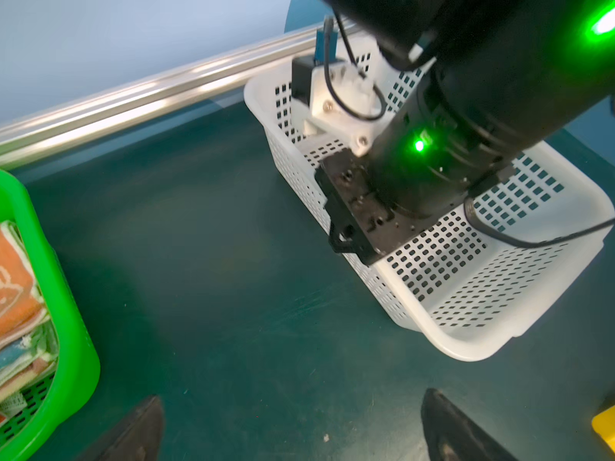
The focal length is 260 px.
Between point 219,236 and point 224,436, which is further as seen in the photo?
point 219,236

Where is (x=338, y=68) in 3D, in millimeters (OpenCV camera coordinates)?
(21, -110, 193)

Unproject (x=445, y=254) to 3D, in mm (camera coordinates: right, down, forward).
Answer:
(179, 31, 348)

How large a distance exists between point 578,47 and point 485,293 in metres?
0.252

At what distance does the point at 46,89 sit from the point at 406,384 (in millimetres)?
519

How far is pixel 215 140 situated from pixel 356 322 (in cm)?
31.3

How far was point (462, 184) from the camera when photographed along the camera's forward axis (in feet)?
0.441

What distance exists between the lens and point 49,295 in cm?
18.7

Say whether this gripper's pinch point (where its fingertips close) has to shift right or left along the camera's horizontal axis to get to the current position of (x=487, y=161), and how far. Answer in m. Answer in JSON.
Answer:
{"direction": "right", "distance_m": 0.087}

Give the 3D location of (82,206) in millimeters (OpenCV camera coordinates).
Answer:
(-293, -29, 318)

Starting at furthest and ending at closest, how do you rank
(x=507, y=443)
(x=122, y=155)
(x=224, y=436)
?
(x=122, y=155) → (x=507, y=443) → (x=224, y=436)

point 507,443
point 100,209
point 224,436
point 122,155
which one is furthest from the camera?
point 122,155

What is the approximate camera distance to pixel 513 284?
26.7 centimetres

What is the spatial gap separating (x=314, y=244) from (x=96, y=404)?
27.5 cm

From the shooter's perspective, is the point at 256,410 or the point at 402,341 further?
the point at 402,341

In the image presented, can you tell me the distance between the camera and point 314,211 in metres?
0.324

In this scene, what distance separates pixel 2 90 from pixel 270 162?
30.9cm

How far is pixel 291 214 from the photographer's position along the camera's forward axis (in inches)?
13.68

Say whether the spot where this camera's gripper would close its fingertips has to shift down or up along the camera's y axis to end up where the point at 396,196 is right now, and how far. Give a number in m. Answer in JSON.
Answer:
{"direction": "up", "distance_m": 0.072}

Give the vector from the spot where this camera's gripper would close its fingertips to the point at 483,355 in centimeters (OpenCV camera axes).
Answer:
(14.2, 3.7, 11.3)

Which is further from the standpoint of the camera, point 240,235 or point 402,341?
point 240,235

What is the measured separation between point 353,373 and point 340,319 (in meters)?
0.054

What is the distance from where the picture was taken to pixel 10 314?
0.211m

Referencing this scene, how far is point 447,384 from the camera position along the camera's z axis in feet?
0.924

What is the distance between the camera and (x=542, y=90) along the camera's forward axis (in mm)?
95

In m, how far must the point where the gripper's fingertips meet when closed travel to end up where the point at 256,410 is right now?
0.199

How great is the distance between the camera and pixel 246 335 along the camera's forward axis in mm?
277
